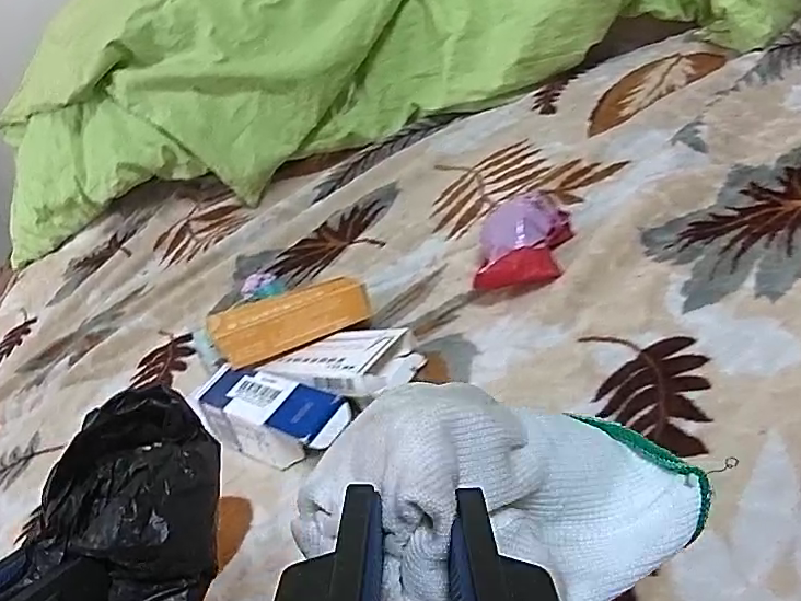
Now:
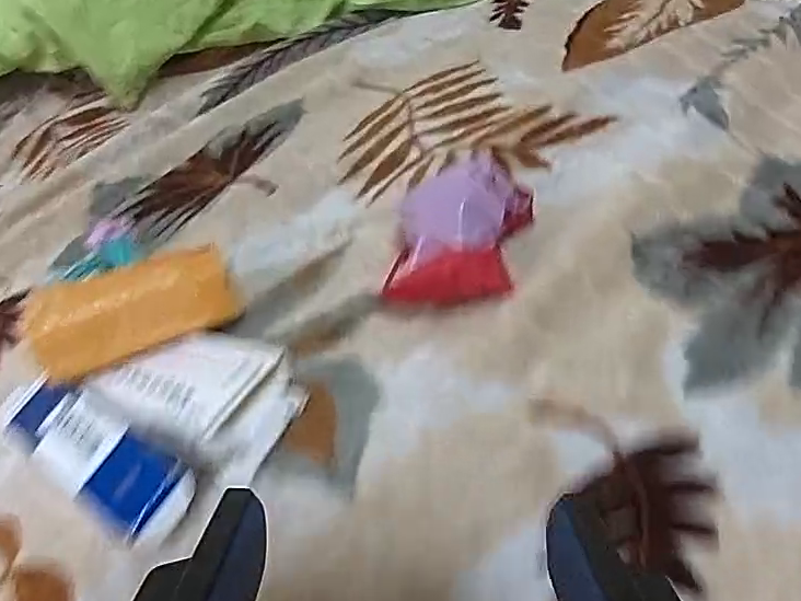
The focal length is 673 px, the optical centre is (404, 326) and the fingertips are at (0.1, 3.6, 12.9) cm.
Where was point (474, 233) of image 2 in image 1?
[531, 238]
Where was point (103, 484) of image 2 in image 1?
[282, 417]
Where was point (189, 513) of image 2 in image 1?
[351, 423]
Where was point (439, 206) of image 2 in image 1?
[503, 224]
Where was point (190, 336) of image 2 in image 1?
[336, 332]
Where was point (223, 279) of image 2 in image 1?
[359, 290]
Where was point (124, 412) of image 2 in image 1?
[293, 376]
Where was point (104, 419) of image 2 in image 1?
[279, 382]
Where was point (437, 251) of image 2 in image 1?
[506, 252]
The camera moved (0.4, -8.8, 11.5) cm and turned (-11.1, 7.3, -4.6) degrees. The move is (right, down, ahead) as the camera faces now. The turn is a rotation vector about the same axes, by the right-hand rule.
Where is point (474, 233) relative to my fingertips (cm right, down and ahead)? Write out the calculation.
Same point in image 1: (531, 238)
Lens distortion: small
Corrected for the turn = (531, 238) rotated by (11.1, -7.3, 4.6) degrees = (459, 110)
Parallax in y = 110 - 233 = -123 px
Pixels from centre = 110 - 326 = -216 px
Depth = (focal length * move down - pixels from centre * move ahead) / parallax = (673 * (-8.8) - (-216) * 11.5) / (-123) = (-5922.4 - (-2484)) / (-123) = -3438.4 / (-123) = 28.0 cm
Right of the camera = (x - centre x) * depth / focal length = (474 - 404) * 28.0 / 673 = 2.9 cm
Down from the camera = (y - centre y) * depth / focal length = (233 - 326) * 28.0 / 673 = -3.9 cm
From the fingertips = (right, down, depth) - fingertips = (2.9, -3.9, 28.0) - (0.1, 3.6, 12.9) = (2.8, -7.5, 15.1) cm
Between the fingers? no
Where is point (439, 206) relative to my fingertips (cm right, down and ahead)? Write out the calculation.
Same point in image 1: (503, 224)
Lens distortion: small
Corrected for the turn = (503, 224) rotated by (11.1, -7.3, 4.6) degrees = (433, 92)
Parallax in y = 92 - 206 = -114 px
Pixels from centre = 92 - 326 = -234 px
Depth = (focal length * move down - pixels from centre * move ahead) / parallax = (673 * (-8.8) - (-234) * 11.5) / (-114) = (-5922.4 - (-2691)) / (-114) = -3231.4 / (-114) = 28.3 cm
Right of the camera = (x - centre x) * depth / focal length = (439 - 404) * 28.3 / 673 = 1.5 cm
Down from the camera = (y - centre y) * depth / focal length = (206 - 326) * 28.3 / 673 = -5.0 cm
From the fingertips = (right, down, depth) - fingertips = (1.5, -5.0, 28.3) - (0.1, 3.6, 12.9) = (1.4, -8.6, 15.4) cm
Between the fingers? no
